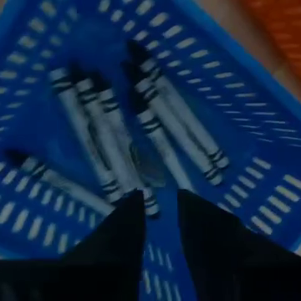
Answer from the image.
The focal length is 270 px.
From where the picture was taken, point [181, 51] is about 0.117 metres away.
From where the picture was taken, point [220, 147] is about 0.168 metres away.
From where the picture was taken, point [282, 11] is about 0.127 metres away.
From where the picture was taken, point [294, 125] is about 0.121 metres away.
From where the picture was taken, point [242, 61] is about 0.100 metres away.
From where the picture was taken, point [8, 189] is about 0.129 metres away.
